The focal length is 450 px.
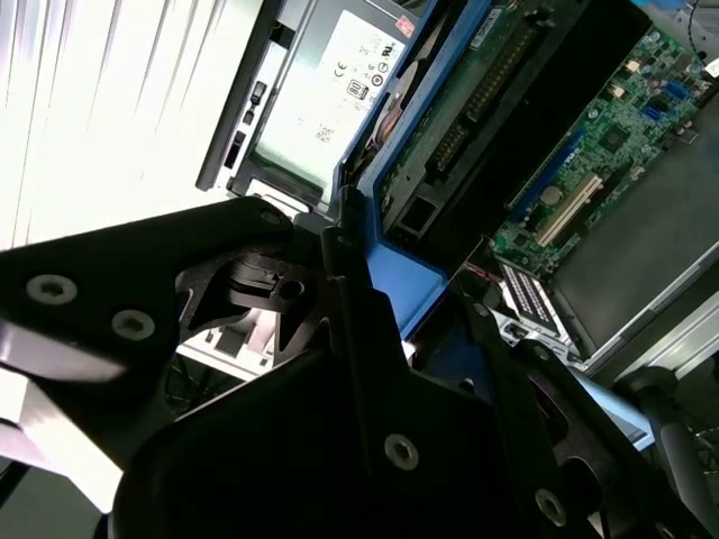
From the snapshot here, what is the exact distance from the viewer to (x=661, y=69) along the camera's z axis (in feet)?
1.254

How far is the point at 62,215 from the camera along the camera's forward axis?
505 mm

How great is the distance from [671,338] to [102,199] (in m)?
0.702

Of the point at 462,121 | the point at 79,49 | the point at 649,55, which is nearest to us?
the point at 462,121

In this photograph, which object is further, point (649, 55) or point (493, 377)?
point (649, 55)

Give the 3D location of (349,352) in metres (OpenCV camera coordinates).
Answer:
(-0.001, 0.015, 0.080)

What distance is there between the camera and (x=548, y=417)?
109 millimetres

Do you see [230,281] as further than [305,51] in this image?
No

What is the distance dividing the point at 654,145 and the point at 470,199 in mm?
395

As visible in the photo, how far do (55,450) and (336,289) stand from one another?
0.183ft

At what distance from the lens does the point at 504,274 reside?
0.453 meters

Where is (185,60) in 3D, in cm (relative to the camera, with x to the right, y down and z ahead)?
(-16.1, -19.4, 41.2)

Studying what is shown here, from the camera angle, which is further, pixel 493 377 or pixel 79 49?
pixel 79 49

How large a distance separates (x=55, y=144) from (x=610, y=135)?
556 mm

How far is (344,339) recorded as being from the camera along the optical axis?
0.083m

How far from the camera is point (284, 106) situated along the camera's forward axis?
0.277m

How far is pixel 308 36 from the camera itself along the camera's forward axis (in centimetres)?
25.7

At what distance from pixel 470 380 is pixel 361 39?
0.222 meters

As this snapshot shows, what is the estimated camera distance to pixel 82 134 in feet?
1.489

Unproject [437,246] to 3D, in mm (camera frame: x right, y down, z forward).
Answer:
(24, -6, 133)

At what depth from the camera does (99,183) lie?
482 millimetres

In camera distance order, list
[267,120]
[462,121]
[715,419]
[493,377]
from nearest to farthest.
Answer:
[493,377] → [462,121] → [267,120] → [715,419]

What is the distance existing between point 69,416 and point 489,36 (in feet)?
0.422
